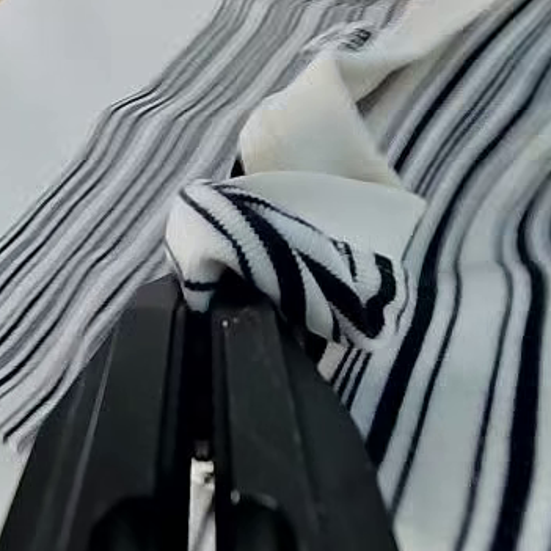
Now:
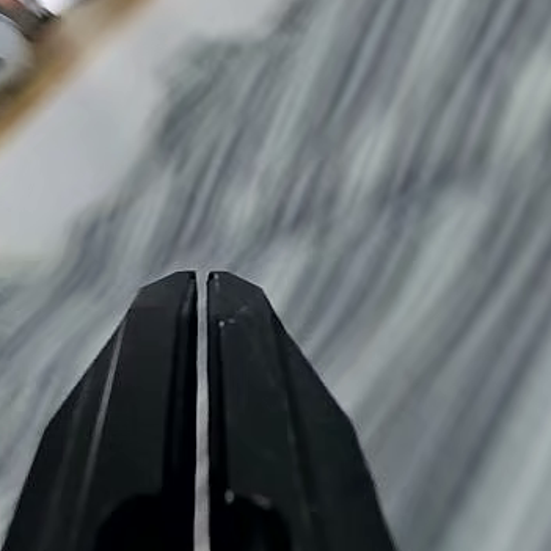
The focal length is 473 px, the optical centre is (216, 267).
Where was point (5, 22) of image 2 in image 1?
out of view
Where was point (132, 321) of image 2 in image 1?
on the gripper
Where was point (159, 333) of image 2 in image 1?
on the gripper
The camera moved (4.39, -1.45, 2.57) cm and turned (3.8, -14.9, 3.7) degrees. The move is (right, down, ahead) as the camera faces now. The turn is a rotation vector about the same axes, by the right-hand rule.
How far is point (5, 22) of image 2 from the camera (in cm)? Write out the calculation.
Same point in image 1: out of view, so can't triangulate
Depth ≈ 58.8 cm
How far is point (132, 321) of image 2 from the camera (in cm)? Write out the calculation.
Same point in image 1: it moves with the camera, so can't triangulate
Depth ≈ 7.6 cm
